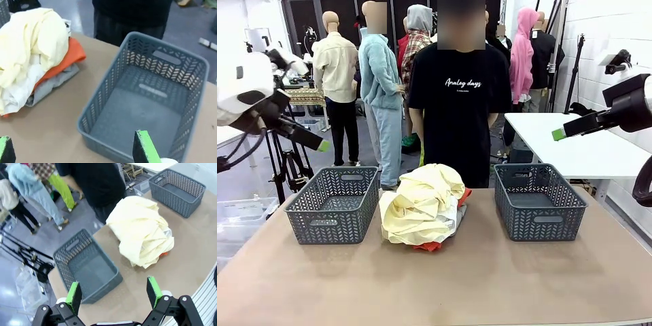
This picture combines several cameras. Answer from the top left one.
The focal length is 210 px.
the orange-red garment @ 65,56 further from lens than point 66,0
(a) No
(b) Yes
a
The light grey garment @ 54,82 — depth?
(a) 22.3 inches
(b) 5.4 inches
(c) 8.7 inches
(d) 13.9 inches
a
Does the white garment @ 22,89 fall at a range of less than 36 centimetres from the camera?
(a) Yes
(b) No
b
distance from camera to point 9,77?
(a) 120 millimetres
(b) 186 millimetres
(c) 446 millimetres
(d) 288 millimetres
c
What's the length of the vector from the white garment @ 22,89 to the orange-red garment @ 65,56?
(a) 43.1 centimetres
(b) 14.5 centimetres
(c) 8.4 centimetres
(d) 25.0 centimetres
b
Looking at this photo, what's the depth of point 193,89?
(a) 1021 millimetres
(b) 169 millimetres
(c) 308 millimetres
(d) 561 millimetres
d
